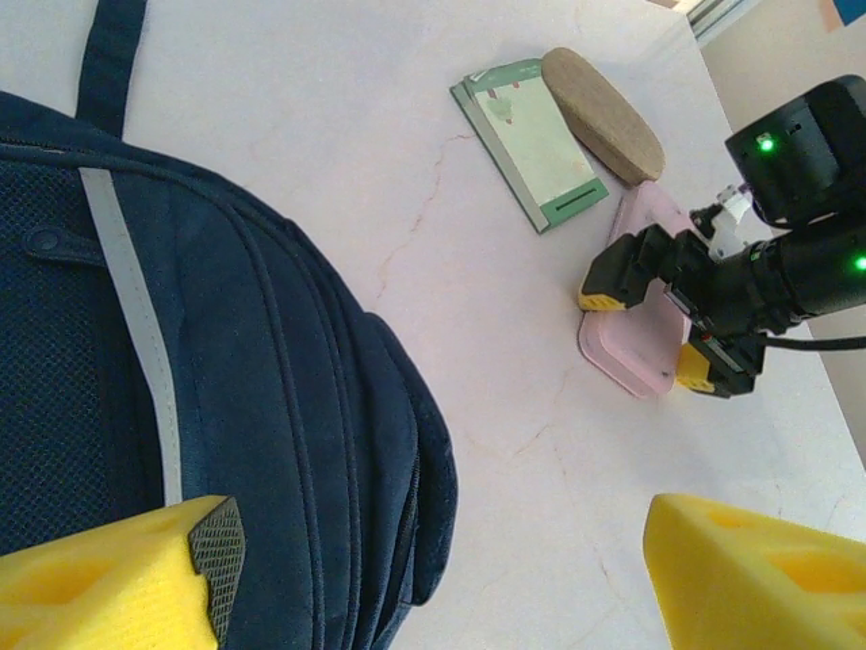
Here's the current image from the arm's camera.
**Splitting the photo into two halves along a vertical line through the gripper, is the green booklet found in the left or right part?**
Right.

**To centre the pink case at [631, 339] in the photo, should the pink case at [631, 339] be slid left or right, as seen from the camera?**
Left.

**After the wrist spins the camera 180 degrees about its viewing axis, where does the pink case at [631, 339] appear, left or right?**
Left.

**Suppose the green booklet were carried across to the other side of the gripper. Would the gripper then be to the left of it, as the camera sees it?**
No.

